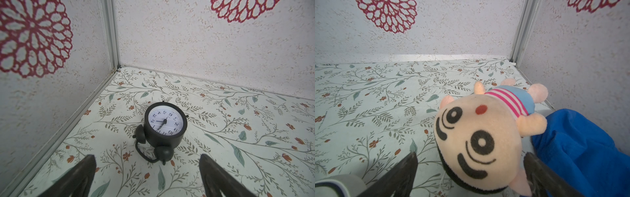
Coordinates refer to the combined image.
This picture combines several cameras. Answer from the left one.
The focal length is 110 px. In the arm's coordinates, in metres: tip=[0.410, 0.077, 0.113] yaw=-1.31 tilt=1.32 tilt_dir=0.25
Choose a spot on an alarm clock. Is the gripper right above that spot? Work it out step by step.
Alarm clock: at (164, 122)
Going straight down, the gripper lands at: (147, 189)
Error right in the image ≈ 0.028 m
Error up in the image ≈ 0.081 m
Image right, in the arm's axes = (cos(yaw), sin(yaw)) = (cos(-1.31), sin(-1.31)) = (0.258, -0.966)
Image up, in the arm's axes = (-sin(yaw), cos(yaw)) = (0.966, 0.258)
Move = error right × image right + error up × image up = 0.028 × (0.258, -0.966) + 0.081 × (0.966, 0.258) = (0.085, -0.006) m
Goal = tip + move = (0.410, 0.077) + (0.085, -0.006) = (0.495, 0.071) m
Distance to move = √(0.085² + (-0.006)²) = 0.085 m
Lined up (within 0.02 m)? 0.085 ≥ 0.02, so no
